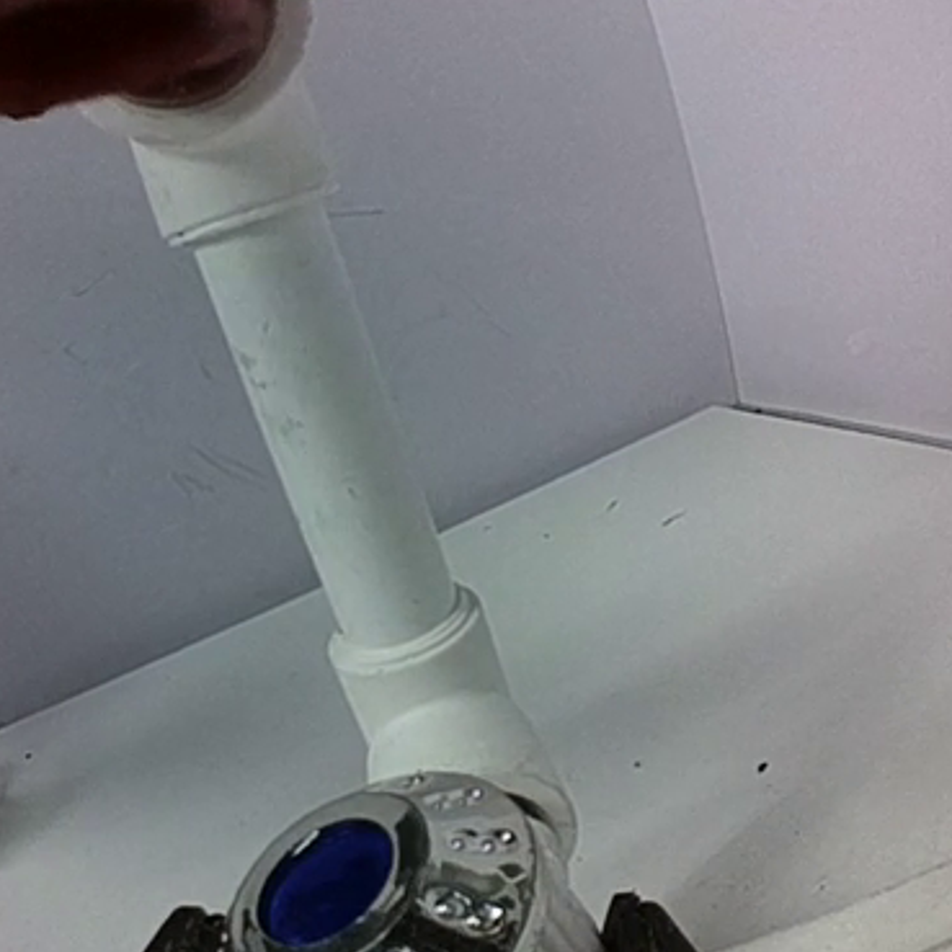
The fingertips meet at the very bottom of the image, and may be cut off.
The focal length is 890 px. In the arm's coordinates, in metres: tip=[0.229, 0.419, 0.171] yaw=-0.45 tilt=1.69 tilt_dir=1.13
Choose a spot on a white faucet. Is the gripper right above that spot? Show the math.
White faucet: at (383, 942)
Where the gripper would land: (432, 949)
Offset right in the image: about -0.005 m
Offset up in the image: about -0.012 m
Image right, in the arm's axes = (cos(yaw), sin(yaw)) = (cos(-0.45), sin(-0.45)) = (0.900, -0.435)
Image up, in the arm's axes = (-sin(yaw), cos(yaw)) = (0.435, 0.900)
Move = offset right * image right + offset up * image up = -0.005 * (0.900, -0.435) + (-0.012) * (0.435, 0.900) = (-0.010, -0.009) m
Target = tip + move = (0.229, 0.419) + (-0.010, -0.009) = (0.219, 0.410) m
Distance to move = sqrt((-0.010)^2 + (-0.009)^2) = 0.013 m
Lined up (within 0.02 m)? 0.013 < 0.02, so yes
